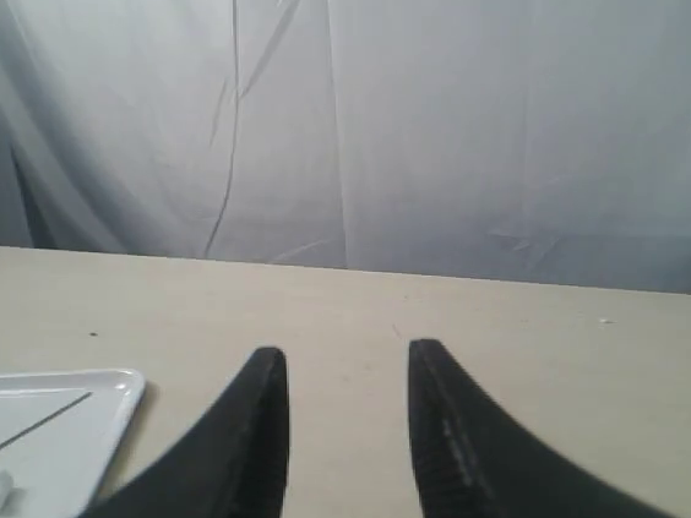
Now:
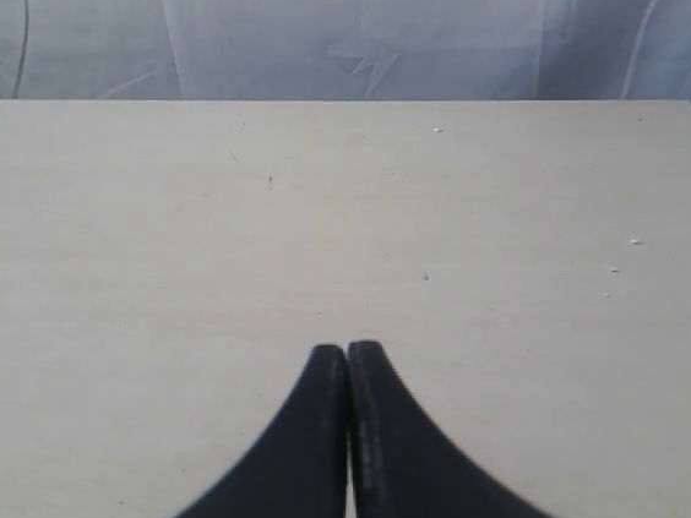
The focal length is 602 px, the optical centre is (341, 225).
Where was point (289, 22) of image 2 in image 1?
[453, 203]
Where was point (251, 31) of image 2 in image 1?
[417, 209]
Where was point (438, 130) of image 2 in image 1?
[605, 321]
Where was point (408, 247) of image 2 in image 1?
[578, 451]
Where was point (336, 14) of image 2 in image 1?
[498, 198]
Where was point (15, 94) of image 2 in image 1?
[206, 254]
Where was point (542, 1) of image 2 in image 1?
out of view
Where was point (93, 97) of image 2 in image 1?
[270, 257]
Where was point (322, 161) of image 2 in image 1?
[484, 342]
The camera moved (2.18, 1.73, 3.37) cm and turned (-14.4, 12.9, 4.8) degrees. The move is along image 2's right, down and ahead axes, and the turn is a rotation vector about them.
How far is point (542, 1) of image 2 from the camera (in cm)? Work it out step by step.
Same point in image 1: out of view, so can't triangulate
Depth by eye ≈ 73.7 cm
